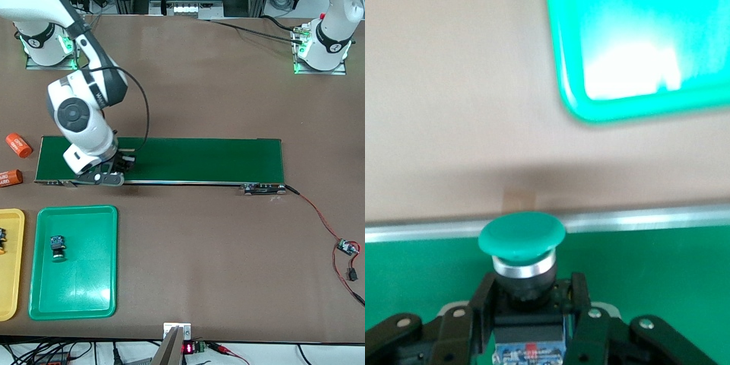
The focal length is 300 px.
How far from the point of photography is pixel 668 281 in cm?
19.3

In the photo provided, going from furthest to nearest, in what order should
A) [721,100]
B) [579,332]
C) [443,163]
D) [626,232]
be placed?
[443,163]
[721,100]
[626,232]
[579,332]

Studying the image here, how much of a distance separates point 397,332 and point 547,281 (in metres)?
0.06

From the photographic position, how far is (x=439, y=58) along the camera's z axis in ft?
0.82

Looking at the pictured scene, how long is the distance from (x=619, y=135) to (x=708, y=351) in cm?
17.2

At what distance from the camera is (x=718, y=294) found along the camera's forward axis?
192 millimetres

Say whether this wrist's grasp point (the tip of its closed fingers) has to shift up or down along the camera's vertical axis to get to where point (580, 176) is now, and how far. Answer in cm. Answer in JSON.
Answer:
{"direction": "up", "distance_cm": 6.5}

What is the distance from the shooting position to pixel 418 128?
0.863 ft

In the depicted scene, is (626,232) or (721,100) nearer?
(626,232)

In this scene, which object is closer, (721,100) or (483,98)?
(721,100)

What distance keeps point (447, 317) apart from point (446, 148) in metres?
0.18

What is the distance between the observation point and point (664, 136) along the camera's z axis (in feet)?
0.80

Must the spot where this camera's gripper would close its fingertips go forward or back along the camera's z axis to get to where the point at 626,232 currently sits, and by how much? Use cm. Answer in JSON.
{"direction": "forward", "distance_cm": 2.7}

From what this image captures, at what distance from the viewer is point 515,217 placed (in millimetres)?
151

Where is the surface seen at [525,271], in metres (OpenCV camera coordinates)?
(-0.009, 0.039, 0.127)

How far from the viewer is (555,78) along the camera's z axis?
0.799ft

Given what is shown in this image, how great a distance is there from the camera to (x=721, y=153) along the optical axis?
0.24 meters

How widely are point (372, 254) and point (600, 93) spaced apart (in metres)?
0.21

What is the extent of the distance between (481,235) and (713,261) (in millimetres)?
151

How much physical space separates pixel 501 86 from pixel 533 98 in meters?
0.03

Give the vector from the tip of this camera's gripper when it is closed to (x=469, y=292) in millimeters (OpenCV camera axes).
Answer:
(-49, 17, 44)

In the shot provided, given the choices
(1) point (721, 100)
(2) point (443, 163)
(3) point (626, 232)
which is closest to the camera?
(3) point (626, 232)

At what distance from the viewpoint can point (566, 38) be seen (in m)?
0.23

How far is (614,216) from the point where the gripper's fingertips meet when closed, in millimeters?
77

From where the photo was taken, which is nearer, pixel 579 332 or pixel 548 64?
pixel 579 332

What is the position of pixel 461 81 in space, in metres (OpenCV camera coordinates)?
(-0.073, -0.086, 0.252)

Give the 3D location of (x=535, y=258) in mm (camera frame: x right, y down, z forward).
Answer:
(-5, 33, 130)
